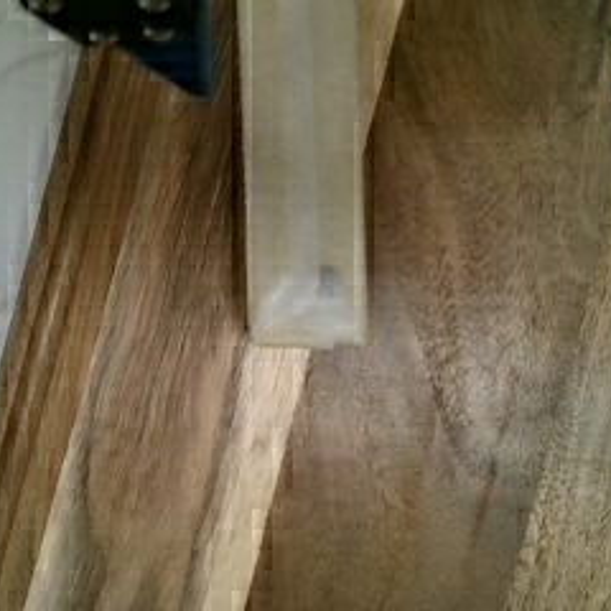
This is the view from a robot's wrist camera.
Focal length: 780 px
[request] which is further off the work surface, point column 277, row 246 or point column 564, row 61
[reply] point column 277, row 246
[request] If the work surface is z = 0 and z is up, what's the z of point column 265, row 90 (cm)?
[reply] 4.2 centimetres
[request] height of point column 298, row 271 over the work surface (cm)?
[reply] 3.6 centimetres
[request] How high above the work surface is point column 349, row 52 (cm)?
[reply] 4.2 centimetres
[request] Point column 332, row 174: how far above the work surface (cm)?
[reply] 3.9 centimetres
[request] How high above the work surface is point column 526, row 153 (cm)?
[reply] 0.0 centimetres
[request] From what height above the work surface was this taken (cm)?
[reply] 24.1 centimetres
